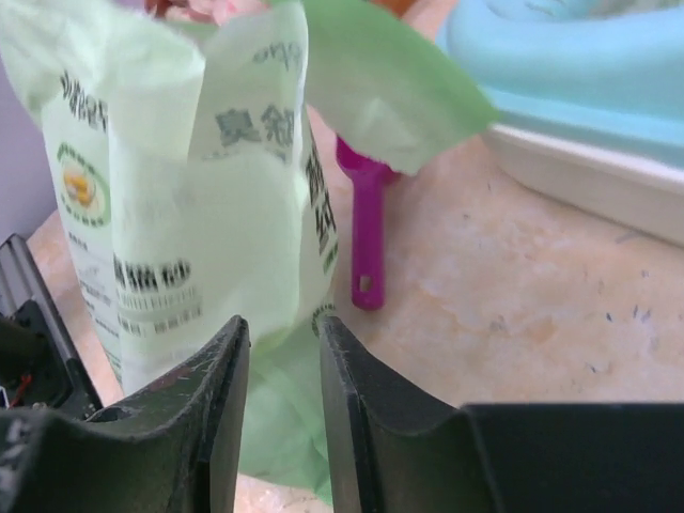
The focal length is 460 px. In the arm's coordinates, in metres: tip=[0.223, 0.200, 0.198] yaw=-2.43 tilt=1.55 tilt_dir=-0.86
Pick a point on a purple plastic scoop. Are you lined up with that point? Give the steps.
Purple plastic scoop: pixel (372, 175)
Going straight down, the gripper lands at: (430, 466)
Gap right in the image ≈ 0.005 m, after correcting for the viewing angle (in raw pixels, the point is left of the landing spot)
Gap up in the image ≈ 0.211 m
Image right, in the arm's axes = (cos(yaw), sin(yaw)) = (cos(-2.43), sin(-2.43)) = (-0.757, -0.653)
Image up, in the arm's axes = (-sin(yaw), cos(yaw)) = (0.653, -0.757)
Move = gap right · image right + gap up · image up = 0.005 · (-0.757, -0.653) + 0.211 · (0.653, -0.757) = (0.134, -0.163) m
Goal = tip + move = (0.223, 0.200) + (0.134, -0.163) = (0.357, 0.037) m
Distance to move = √(0.134² + (-0.163)²) = 0.211 m
Lined up (within 0.02 m)? 0.211 ≥ 0.02, so no
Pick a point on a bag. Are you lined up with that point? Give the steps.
Bag: pixel (164, 102)
Going straight down, the gripper lands at: (430, 466)
Gap right in the image ≈ -0.021 m
Gap up in the image ≈ 0.067 m
Image right, in the arm's axes = (cos(yaw), sin(yaw)) = (cos(-2.43), sin(-2.43)) = (-0.757, -0.653)
Image up, in the arm's axes = (-sin(yaw), cos(yaw)) = (0.653, -0.757)
Move = gap right · image right + gap up · image up = -0.021 · (-0.757, -0.653) + 0.067 · (0.653, -0.757) = (0.060, -0.037) m
Goal = tip + move = (0.223, 0.200) + (0.060, -0.037) = (0.283, 0.163) m
Distance to move = √(0.060² + (-0.037)²) = 0.070 m
Lined up (within 0.02 m)? 0.070 ≥ 0.02, so no
